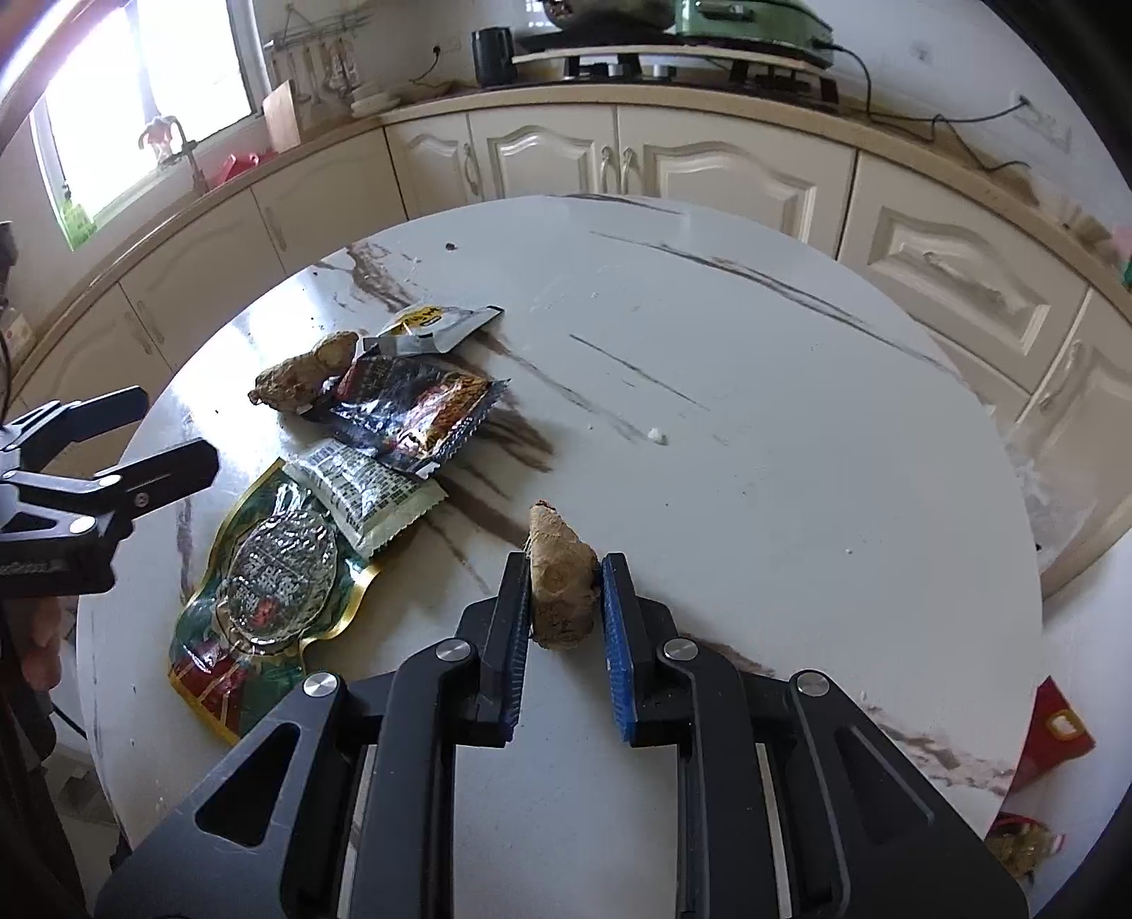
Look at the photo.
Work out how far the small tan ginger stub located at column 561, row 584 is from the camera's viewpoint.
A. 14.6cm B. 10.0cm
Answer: B
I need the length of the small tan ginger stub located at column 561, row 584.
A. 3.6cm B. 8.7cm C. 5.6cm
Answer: A
